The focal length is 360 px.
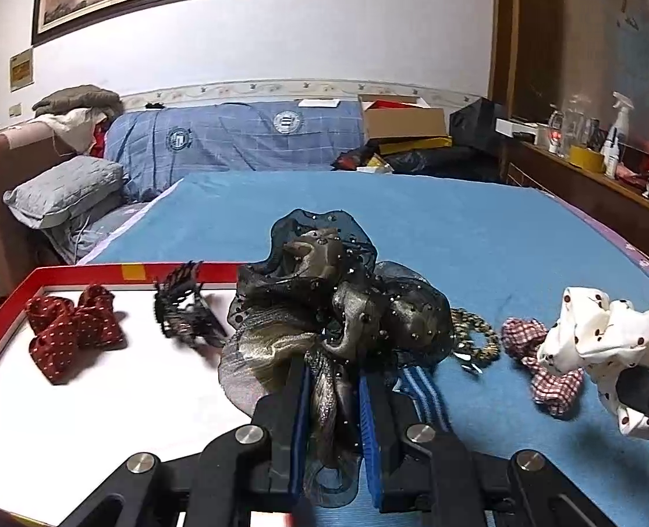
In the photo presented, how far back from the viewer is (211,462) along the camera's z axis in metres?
0.066

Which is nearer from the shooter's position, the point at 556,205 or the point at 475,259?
the point at 475,259

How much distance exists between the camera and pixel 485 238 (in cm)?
49.4

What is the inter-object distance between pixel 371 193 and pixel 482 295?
33.7cm

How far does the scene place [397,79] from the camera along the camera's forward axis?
1.731 metres

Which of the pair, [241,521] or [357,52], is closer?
[241,521]

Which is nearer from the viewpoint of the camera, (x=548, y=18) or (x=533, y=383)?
(x=533, y=383)

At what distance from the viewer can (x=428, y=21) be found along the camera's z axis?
1.547 meters

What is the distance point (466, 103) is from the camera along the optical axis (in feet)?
5.748

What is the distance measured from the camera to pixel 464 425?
21.5cm

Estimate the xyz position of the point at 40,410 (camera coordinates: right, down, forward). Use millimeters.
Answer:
(-208, 105, 183)

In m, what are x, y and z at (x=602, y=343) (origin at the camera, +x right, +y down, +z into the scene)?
(0.116, 0.033, 0.114)

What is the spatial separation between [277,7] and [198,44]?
487 mm

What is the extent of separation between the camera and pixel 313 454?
9.8 cm

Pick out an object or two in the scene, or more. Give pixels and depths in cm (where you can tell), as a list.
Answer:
- blue-and-white striped band (423, 395)
- dark red polka-dot scrunchie (74, 331): 21.0 cm

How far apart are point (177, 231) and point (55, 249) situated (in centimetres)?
136.6

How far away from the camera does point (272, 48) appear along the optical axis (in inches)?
66.03

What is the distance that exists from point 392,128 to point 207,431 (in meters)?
1.404
